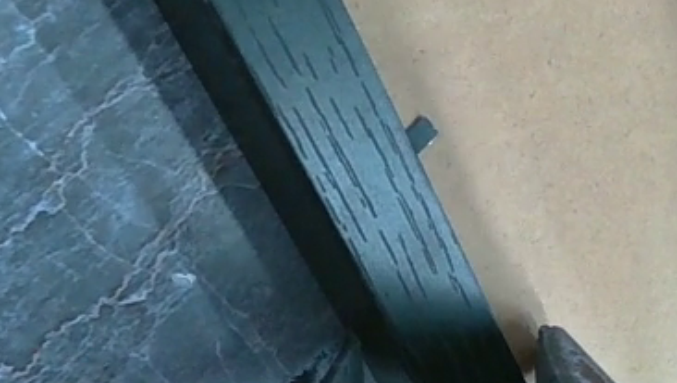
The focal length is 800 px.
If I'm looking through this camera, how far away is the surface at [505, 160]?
15.0 cm
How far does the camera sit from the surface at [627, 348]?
16.5 cm
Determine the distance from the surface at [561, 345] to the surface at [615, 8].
6.9 cm
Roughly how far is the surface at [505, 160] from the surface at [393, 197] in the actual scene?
2.9 cm
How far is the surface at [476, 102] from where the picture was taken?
14.6 cm
